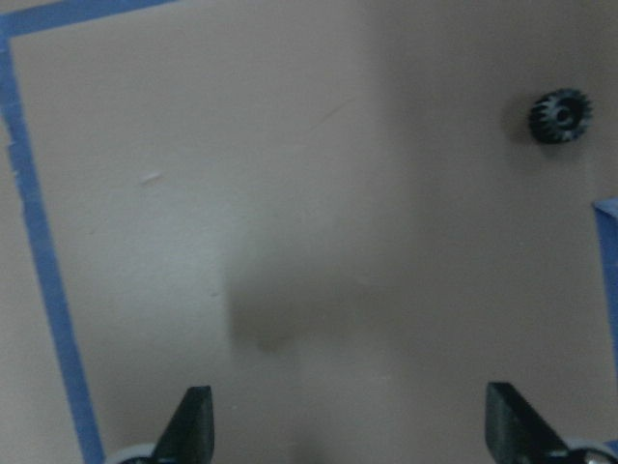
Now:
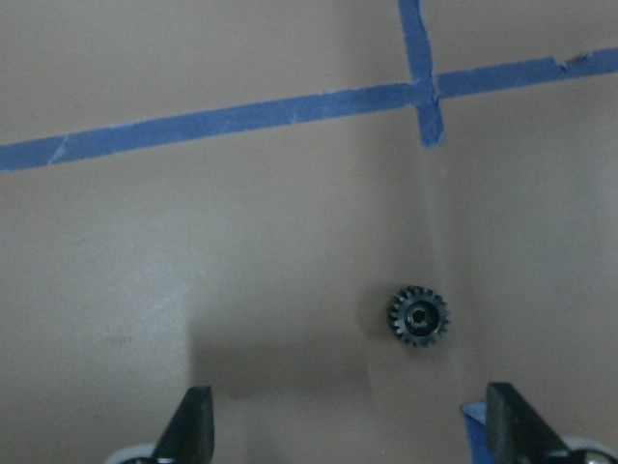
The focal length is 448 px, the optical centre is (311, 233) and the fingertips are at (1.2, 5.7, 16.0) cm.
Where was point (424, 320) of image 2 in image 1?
[569, 116]
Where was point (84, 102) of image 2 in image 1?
out of view
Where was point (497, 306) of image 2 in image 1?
out of view
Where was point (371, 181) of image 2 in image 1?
out of view
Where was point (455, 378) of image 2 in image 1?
[589, 176]
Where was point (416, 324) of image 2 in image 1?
[560, 122]
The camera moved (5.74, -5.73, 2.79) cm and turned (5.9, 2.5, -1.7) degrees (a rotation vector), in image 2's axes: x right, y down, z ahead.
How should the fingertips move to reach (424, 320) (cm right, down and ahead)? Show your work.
Match in image 1: (569, 116)
Lens distortion: small
With the camera's turn undone = (569, 116) rotated by (-5.9, -2.5, 1.7) degrees = (541, 173)
Parallax in y = 173 − 320 = -147 px
Pixels from centre = 173 − 233 = -60 px
Depth = (focal length × move down − pixels from centre × move ahead) / parallax = (448 × (-5.73) − (-60) × 2.79) / (-147) = (-2567.04 − (-167.4)) / (-147) = -2399.64 / (-147) = 16.3 cm
Right of the camera = (x − centre x) × depth / focal length = (424 − 311) × 16.3 / 448 = 4.1 cm
Down from the camera = (y − centre y) × depth / focal length = (320 − 233) × 16.3 / 448 = 3.2 cm
From the fingertips = (right, down, depth) − fingertips = (4.1, 3.2, 16.3) − (1.2, 5.7, 16.0) = (2.9, -2.5, 0.3) cm
Between the fingers? no
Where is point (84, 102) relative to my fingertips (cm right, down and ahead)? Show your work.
Match in image 1: out of view, so can't triangulate
Estimated depth ≈ 16.6 cm
Right of the camera = (x − centre x) × depth / focal length = (84 − 311) × 16.6 / 448 = -8.4 cm
Down from the camera = (y − centre y) × depth / focal length = (102 − 233) × 16.6 / 448 = -4.9 cm
From the fingertips = (right, down, depth) − fingertips = (-8.4, -4.9, 16.6) − (1.2, 5.7, 16.0) = (-9.6, -10.6, 0.6) cm
Between the fingers? no
